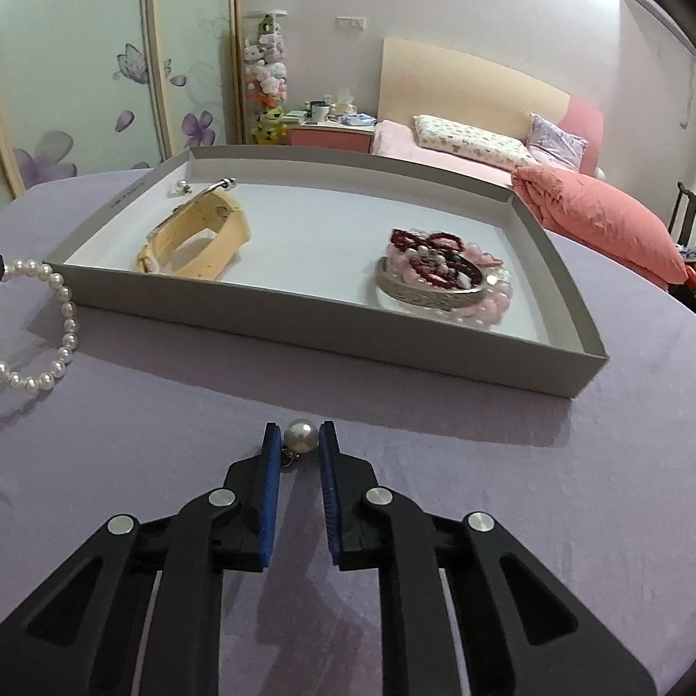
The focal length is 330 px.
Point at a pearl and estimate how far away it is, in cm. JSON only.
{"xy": [302, 436], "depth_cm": 12.1}
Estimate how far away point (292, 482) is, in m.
0.119
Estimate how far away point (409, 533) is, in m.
0.062
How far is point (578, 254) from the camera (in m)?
0.241
